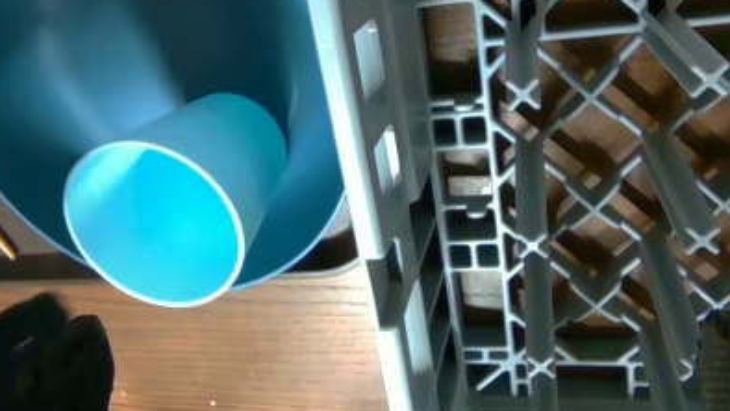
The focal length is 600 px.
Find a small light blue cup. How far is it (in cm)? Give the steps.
Position in the image: (169, 191)
Edge pixels: (84, 257), (286, 160)
Apparent size = √((286 − 84)² + (257 − 160)²) = 224 px
True size ≈ 9.7 cm
Depth = focal length × true size ÷ apparent size = 600 × 9.7 ÷ 224 = 26.0 cm
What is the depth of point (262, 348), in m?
0.367
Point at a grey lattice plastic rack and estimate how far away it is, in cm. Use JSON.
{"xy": [491, 378], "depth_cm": 32.1}
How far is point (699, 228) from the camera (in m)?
0.191
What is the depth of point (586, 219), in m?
0.279
